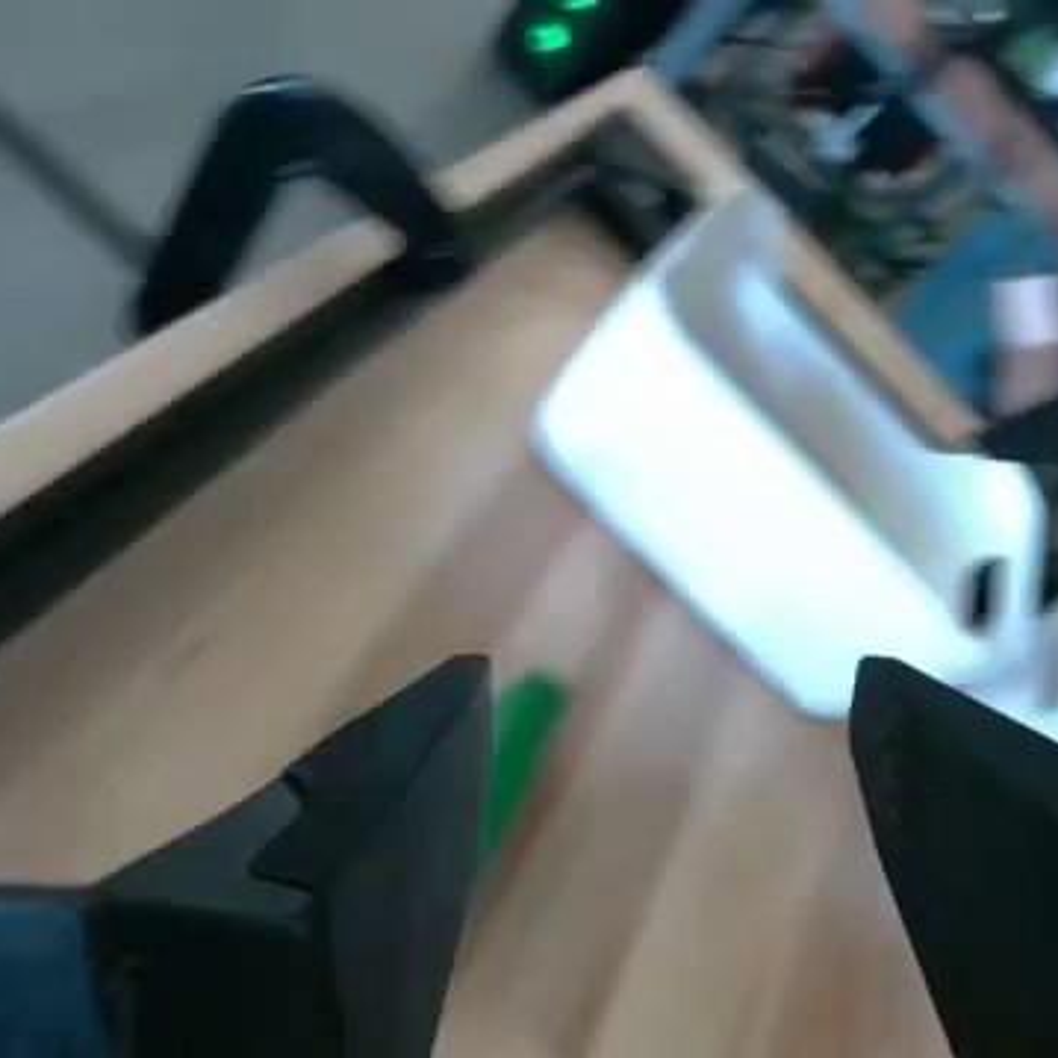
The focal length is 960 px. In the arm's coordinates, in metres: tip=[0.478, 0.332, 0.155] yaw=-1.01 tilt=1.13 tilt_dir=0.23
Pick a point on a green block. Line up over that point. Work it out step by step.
Green block: pixel (523, 752)
Where the gripper would land: (237, 1000)
Gap right in the image ≈ 0.057 m
Gap up in the image ≈ 0.068 m
Image right, in the arm's axes = (cos(yaw), sin(yaw)) = (cos(-1.01), sin(-1.01)) = (0.532, -0.847)
Image up, in the arm's axes = (-sin(yaw), cos(yaw)) = (0.847, 0.532)
Move = gap right * image right + gap up * image up = 0.057 * (0.532, -0.847) + 0.068 * (0.847, 0.532) = (0.088, -0.012) m
Goal = tip + move = (0.478, 0.332) + (0.088, -0.012) = (0.566, 0.320) m
Distance to move = sqrt(0.088^2 + (-0.012)^2) = 0.089 m
Lined up already (within 0.02 m)? 0.089 >= 0.02, so no
